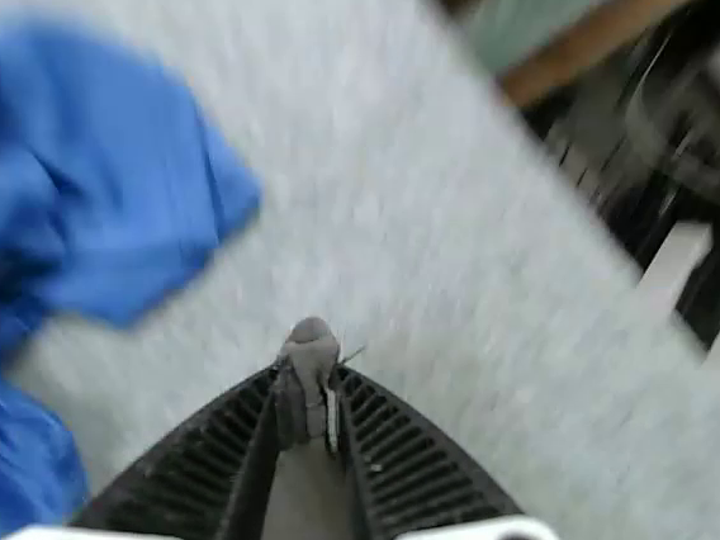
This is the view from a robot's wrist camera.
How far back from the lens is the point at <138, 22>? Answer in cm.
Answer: Roughly 27.6 centimeters.
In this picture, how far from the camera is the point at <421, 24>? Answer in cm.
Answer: Looks like 34.6 centimeters.
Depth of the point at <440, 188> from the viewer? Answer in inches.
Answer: Maybe 13.2 inches.
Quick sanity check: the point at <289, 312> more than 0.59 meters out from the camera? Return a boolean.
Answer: False
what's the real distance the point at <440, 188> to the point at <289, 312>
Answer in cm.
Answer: I'd say 11.7 centimeters.
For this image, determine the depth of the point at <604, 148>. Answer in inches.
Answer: About 53.9 inches from the camera.
